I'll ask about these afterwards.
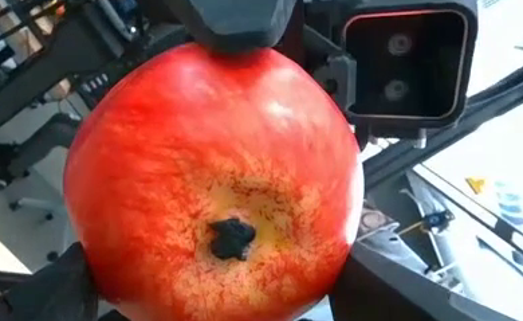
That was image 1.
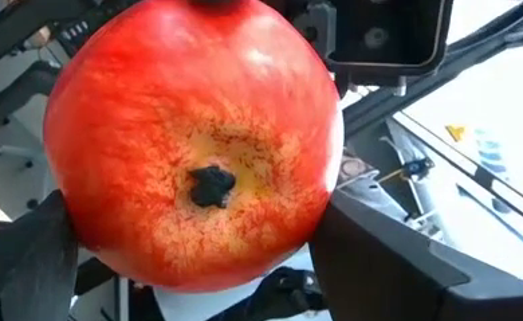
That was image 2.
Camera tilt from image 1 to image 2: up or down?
down

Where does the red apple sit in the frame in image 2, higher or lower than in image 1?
higher

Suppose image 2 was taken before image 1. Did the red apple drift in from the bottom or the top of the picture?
the top

